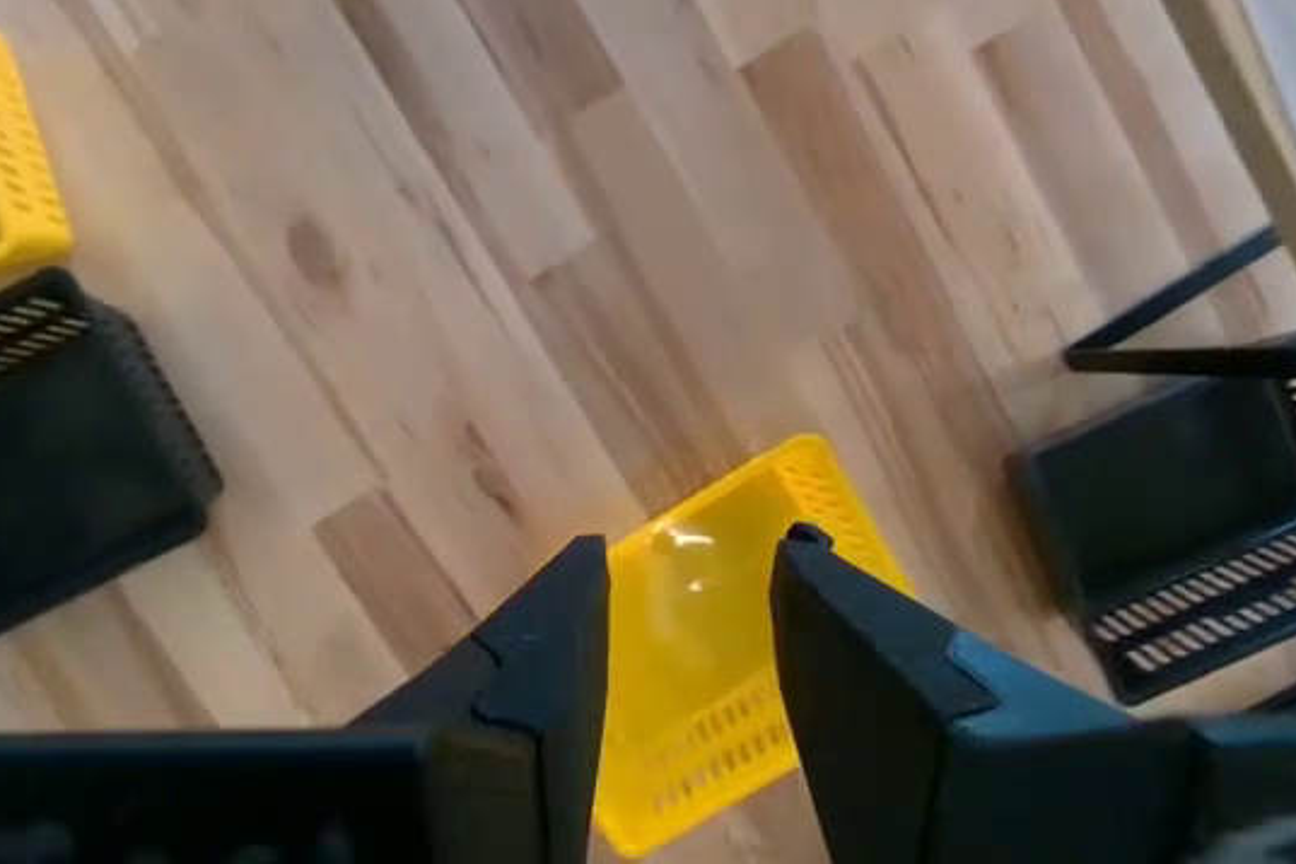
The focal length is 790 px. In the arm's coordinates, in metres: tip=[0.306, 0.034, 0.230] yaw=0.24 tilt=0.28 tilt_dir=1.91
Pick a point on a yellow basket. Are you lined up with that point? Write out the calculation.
Yellow basket: pixel (693, 744)
Spot straight below the gripper: (658, 431)
Offset right in the picture ≈ 0.017 m
Offset up in the picture ≈ -0.143 m
Picture right, in the arm's axes = (cos(yaw), sin(yaw)) = (cos(0.24), sin(0.24)) = (0.971, 0.238)
Picture up, in the arm's axes = (-sin(yaw), cos(yaw)) = (-0.238, 0.971)
Move = offset right × picture right + offset up × picture up = 0.017 × (0.971, 0.238) + (-0.143) × (-0.238, 0.971) = (0.051, -0.135) m
Target = tip + move = (0.306, 0.034) + (0.051, -0.135) = (0.357, -0.101) m
Length of the move = √(0.051² + (-0.135)²) = 0.144 m
Lined up (within 0.02 m)? 0.144 ≥ 0.02, so no
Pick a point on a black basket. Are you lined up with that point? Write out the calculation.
Black basket: pixel (30, 476)
Spot straight below the gripper: (658, 431)
Offset right in the picture ≈ -0.277 m
Offset up in the picture ≈ -0.020 m
Picture right, in the arm's axes = (cos(yaw), sin(yaw)) = (cos(0.24), sin(0.24)) = (0.971, 0.238)
Picture up, in the arm's axes = (-sin(yaw), cos(yaw)) = (-0.238, 0.971)
Move = offset right × picture right + offset up × picture up = -0.277 × (0.971, 0.238) + (-0.020) × (-0.238, 0.971) = (-0.264, -0.085) m
Target = tip + move = (0.306, 0.034) + (-0.264, -0.085) = (0.042, -0.051) m
Length of the move = √((-0.264)² + (-0.085)²) = 0.277 m
Lined up (within 0.02 m)? 0.277 ≥ 0.02, so no
